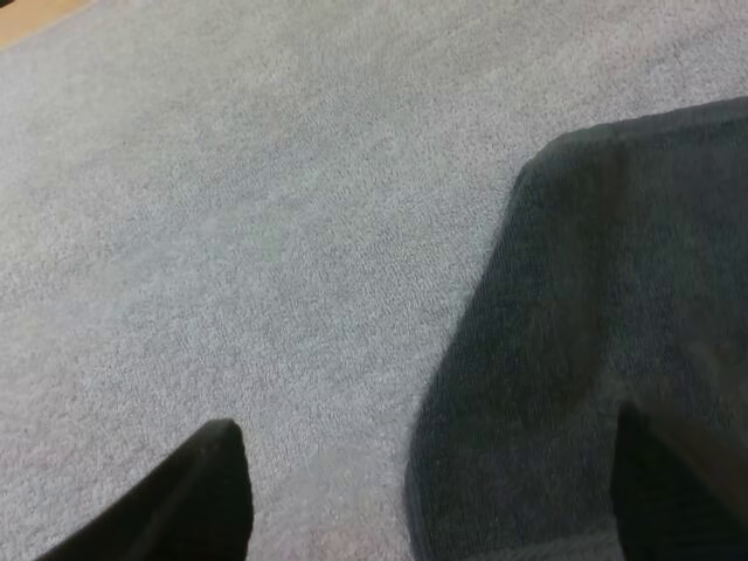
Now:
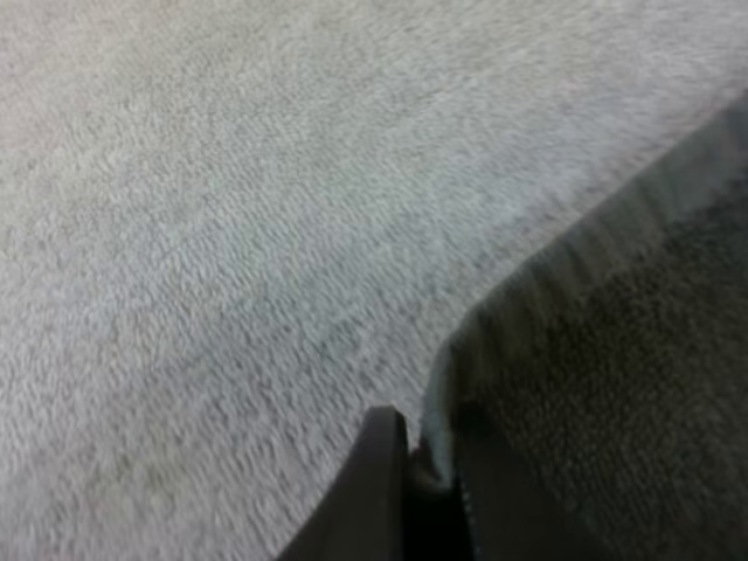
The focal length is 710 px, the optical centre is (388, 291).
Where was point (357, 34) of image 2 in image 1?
[396, 15]
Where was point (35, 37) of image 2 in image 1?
[234, 23]
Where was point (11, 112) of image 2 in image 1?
[224, 57]
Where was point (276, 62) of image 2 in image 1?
[355, 30]
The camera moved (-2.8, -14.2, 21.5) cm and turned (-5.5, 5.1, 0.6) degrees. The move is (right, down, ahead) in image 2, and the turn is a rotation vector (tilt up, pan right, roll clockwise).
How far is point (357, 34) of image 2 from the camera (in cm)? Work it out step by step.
In image 1: (396, 15)
Lens distortion: small
Corrected for the turn = (396, 15) rotated by (5.5, -5.1, -0.6) degrees = (328, -68)
Shift in y = -68 - 34 = -102 px
Pixels from centre = -68 - 291 = -359 px
Depth = (focal length * move down - pixels from centre * move ahead) / shift = (710 * (-14.2) - (-359) * 21.5) / (-102) = (-10082 - (-7718.5)) / (-102) = -2363.5 / (-102) = 23.2 cm
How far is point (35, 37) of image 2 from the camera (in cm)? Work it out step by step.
In image 1: (234, 23)
Lens distortion: small
Corrected for the turn = (234, 23) rotated by (5.5, -5.1, -0.6) degrees = (155, -64)
Shift in x = 155 - 35 = 120 px
Pixels from centre = 155 - 388 = -233 px
Depth = (focal length * move right - pixels from centre * move ahead) / shift = (710 * (-2.8) - (-233) * 21.5) / 120 = (-1988 - (-5009.5)) / 120 = 3021.5 / 120 = 25.2 cm
